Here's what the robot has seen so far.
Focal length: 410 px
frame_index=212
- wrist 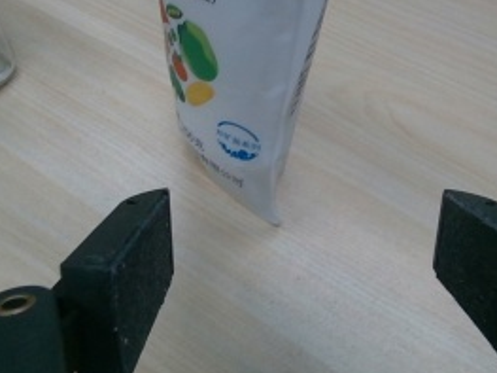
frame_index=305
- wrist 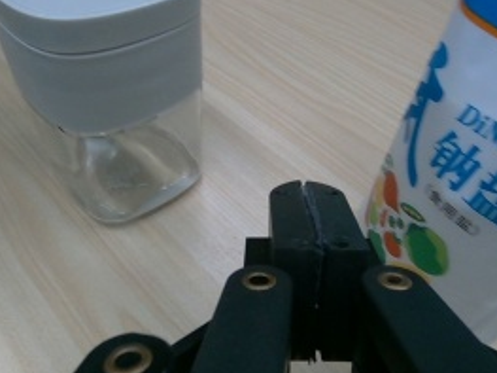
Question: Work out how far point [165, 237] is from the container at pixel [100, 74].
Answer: Roughly 9.7 centimeters.

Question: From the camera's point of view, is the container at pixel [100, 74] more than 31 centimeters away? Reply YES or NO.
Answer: NO

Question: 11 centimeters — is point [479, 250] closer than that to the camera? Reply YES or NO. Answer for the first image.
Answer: YES

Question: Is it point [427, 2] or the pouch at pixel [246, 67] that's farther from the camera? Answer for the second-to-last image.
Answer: It's point [427, 2].

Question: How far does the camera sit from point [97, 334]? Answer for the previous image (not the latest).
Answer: I'd estimate 6.8 centimeters.

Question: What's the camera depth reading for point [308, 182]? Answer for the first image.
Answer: Estimated at 19.6 centimeters.

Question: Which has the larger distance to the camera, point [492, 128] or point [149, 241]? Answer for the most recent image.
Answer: Point [149, 241], by depth.

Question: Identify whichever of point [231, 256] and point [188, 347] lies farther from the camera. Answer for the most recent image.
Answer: Point [231, 256] sits farther back.

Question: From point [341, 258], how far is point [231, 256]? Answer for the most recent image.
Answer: I get 14.3 centimeters.

